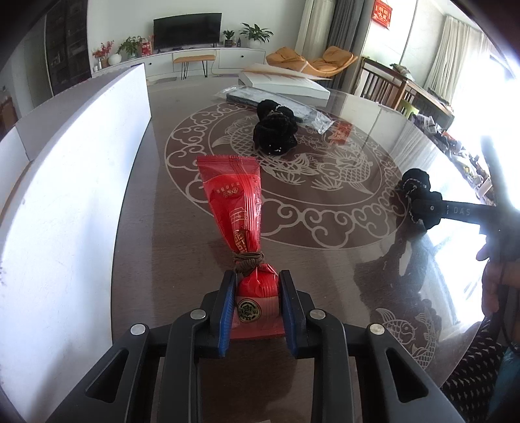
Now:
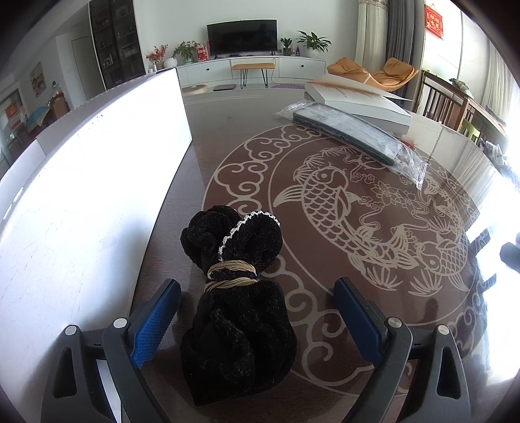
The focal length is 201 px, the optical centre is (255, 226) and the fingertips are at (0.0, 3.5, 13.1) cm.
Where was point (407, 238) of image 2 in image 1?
[308, 159]
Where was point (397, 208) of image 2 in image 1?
[301, 145]
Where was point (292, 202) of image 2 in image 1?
[224, 144]
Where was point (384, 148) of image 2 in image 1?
[296, 112]
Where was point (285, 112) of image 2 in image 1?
[220, 94]
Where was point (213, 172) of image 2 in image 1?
[170, 134]
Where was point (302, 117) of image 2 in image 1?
[233, 97]
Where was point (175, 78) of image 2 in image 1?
[143, 71]
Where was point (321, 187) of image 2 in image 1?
[244, 136]
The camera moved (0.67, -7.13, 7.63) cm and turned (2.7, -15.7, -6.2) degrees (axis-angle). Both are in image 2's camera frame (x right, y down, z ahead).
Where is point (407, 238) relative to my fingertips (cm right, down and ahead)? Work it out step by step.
Same point in image 1: (308, 159)
Lens distortion: too large to triangulate
Depth ≈ 13.6 cm
Right of the camera ≈ 13.1 cm
Down from the camera ≈ 1.0 cm
From the fingertips = (right, down, depth) − fingertips = (13.1, 1.0, 13.6) − (0.0, 3.5, 13.1) = (13.1, -2.5, 0.5) cm
Between the fingers? no
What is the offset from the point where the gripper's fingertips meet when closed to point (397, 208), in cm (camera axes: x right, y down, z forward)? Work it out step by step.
Same point in image 1: (301, 145)
Lens distortion: too large to triangulate
Depth ≈ 15.6 cm
Right of the camera ≈ 13.6 cm
Down from the camera ≈ -1.7 cm
From the fingertips = (right, down, depth) − fingertips = (13.6, -1.7, 15.6) − (0.0, 3.5, 13.1) = (13.6, -5.2, 2.5) cm
Between the fingers? no
